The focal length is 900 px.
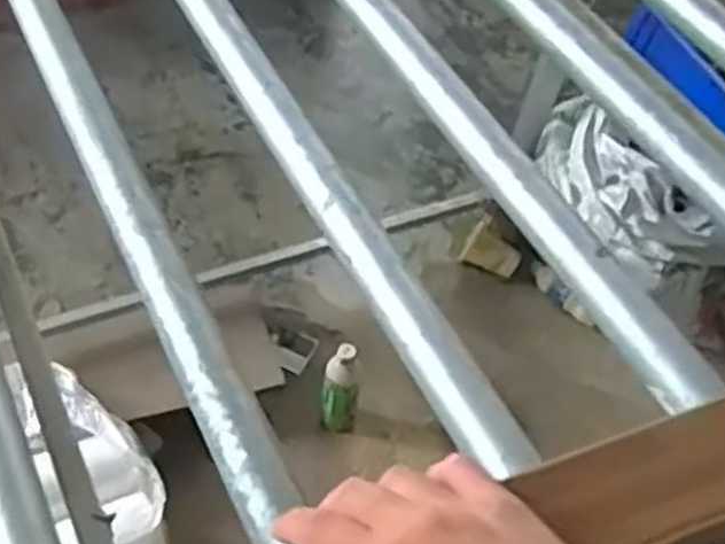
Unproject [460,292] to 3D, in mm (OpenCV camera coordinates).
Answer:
(203, 43, 1950)

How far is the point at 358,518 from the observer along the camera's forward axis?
1.320 ft

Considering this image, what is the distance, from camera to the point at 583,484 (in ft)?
1.487

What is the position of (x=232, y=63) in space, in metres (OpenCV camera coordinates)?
(-0.115, -0.183, 0.787)

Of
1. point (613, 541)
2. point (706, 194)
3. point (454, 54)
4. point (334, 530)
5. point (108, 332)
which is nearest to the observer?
point (334, 530)

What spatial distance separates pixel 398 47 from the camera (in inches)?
32.70

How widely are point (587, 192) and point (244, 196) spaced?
0.703 m

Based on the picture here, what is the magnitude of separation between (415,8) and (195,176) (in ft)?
2.884

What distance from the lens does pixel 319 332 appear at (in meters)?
1.744

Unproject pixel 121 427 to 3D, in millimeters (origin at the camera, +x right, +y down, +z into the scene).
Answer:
(-385, 248, 1406)

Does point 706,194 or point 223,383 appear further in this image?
point 706,194

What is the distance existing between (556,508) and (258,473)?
0.616 ft

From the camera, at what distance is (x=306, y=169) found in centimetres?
71.7

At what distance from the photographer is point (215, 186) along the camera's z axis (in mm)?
1961

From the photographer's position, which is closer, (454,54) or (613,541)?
(613,541)

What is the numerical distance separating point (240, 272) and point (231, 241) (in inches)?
5.89

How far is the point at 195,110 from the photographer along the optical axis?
2079 mm

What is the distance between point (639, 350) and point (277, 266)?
118.5cm

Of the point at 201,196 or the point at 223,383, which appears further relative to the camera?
the point at 201,196

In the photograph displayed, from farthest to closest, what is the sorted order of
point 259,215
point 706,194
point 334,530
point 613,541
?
1. point 259,215
2. point 706,194
3. point 613,541
4. point 334,530

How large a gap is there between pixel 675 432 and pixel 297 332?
1.307 m

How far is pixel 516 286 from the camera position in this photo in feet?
6.201

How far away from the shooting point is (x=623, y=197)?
1.601 meters
